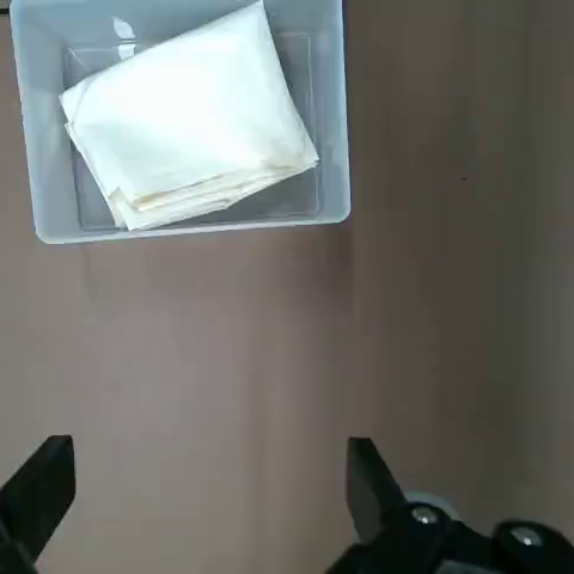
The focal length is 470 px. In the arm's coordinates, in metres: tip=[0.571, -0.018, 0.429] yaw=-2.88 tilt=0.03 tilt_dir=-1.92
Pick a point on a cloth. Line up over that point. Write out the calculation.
Cloth: pixel (190, 126)
Where the gripper would land: (233, 297)
Error right in the image ≈ -0.046 m
Error up in the image ≈ 0.201 m
Image right, in the arm's axes = (cos(yaw), sin(yaw)) = (cos(-2.88), sin(-2.88)) = (-0.966, -0.259)
Image up, in the arm's axes = (-sin(yaw), cos(yaw)) = (0.259, -0.966)
Move = error right × image right + error up × image up = -0.046 × (-0.966, -0.259) + 0.201 × (0.259, -0.966) = (0.096, -0.182) m
Goal = tip + move = (0.571, -0.018) + (0.096, -0.182) = (0.667, -0.200) m
Length of the move = √(0.096² + (-0.182)²) = 0.206 m
Lined up before moving (within 0.02 m)? 0.206 ≥ 0.02, so no
